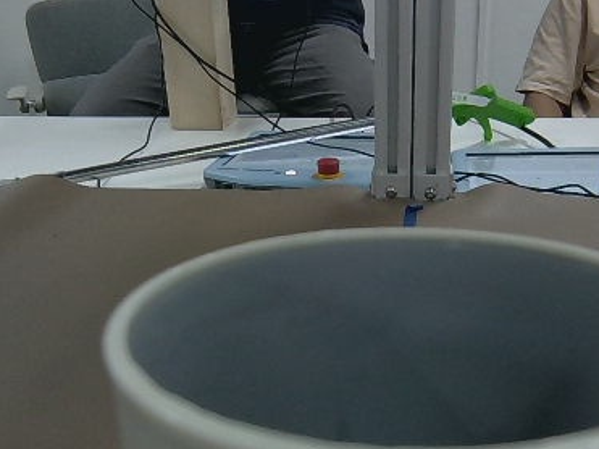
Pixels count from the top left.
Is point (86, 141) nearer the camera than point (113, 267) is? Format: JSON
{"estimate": false}
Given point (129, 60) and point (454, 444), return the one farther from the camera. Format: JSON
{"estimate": "point (129, 60)"}
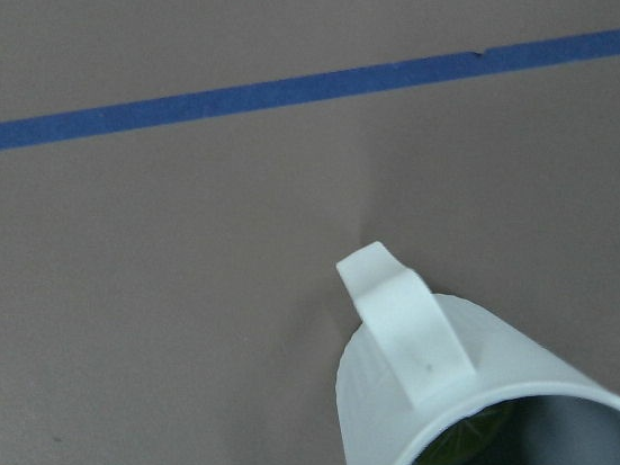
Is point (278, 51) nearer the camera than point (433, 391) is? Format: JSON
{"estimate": false}
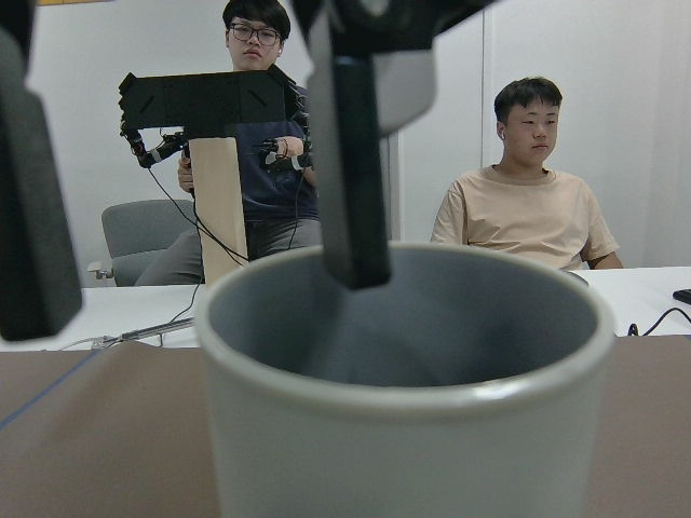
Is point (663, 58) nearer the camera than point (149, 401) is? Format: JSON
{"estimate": false}
